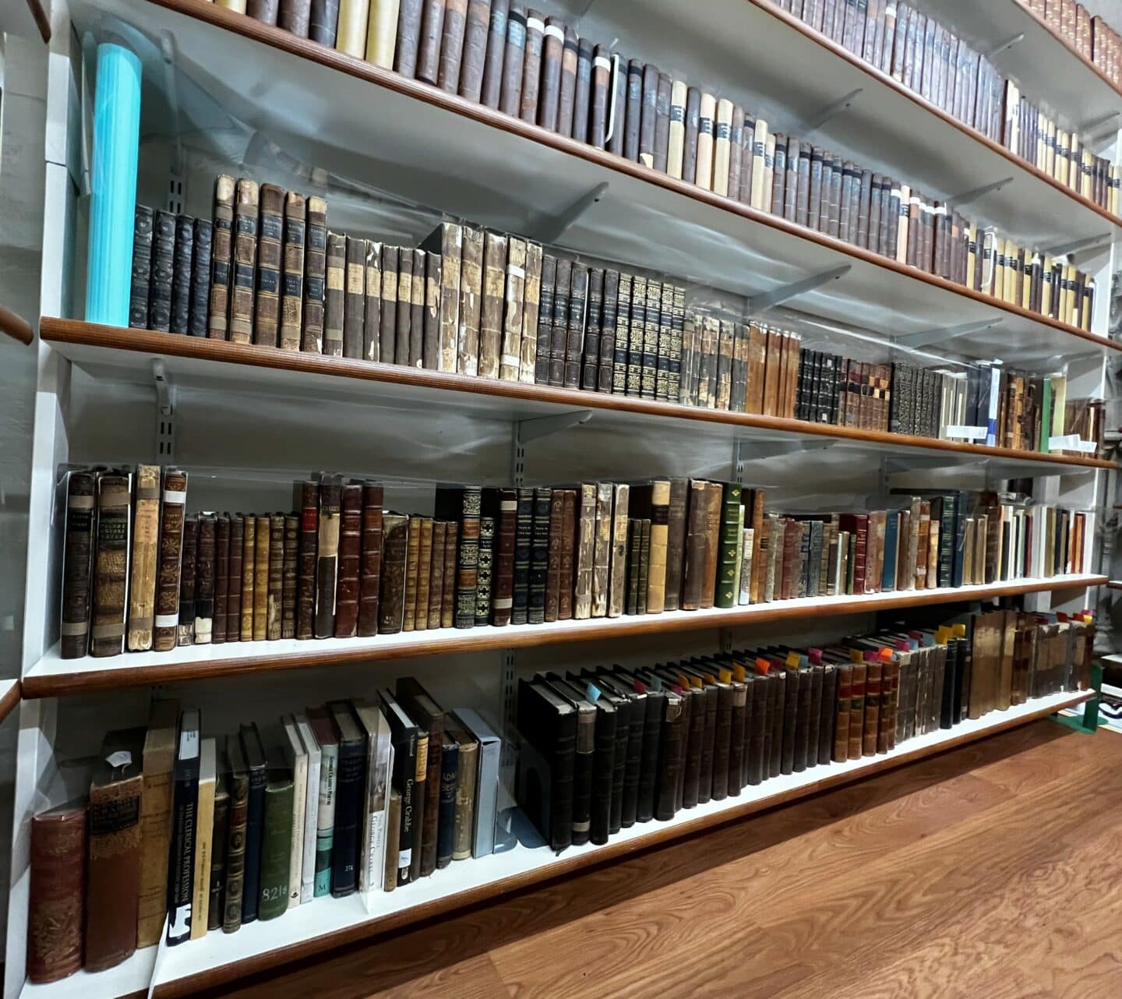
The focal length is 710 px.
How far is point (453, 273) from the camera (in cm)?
101.0
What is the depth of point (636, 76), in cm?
111.4
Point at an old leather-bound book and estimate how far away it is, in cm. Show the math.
Position in the image: (114, 850)
Opposite edges: (104, 968), (120, 731)
Apparent span = sqrt((120 - 104)**2 + (968 - 731)**2) = 238 px
Real span ~ 28.6 cm
Distance from the camera = focal length * real span / apparent span = 710 * 28.6 / 238 = 85.3 cm
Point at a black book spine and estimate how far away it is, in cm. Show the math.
Position in the image: (348, 817)
Opposite edges: (341, 897), (354, 739)
Apparent span = sqrt((354 - 341)**2 + (897 - 739)**2) = 159 px
Real span ~ 21.9 cm
Distance from the camera = focal length * real span / apparent span = 710 * 21.9 / 159 = 97.8 cm
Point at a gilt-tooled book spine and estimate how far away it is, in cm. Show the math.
Position in the image: (78, 563)
Opposite edges: (73, 658), (82, 471)
Apparent span = sqrt((82 - 73)**2 + (658 - 471)**2) = 187 px
Real span ~ 21.9 cm
Distance from the camera = focal length * real span / apparent span = 710 * 21.9 / 187 = 83.1 cm
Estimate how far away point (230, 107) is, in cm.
97.8
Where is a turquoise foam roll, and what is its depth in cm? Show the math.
Position in the image: (112, 186)
Opposite edges: (107, 323), (119, 45)
Apparent span = sqrt((119 - 107)**2 + (323 - 45)**2) = 278 px
Real span ~ 31.9 cm
Distance from the camera = focal length * real span / apparent span = 710 * 31.9 / 278 = 81.5 cm
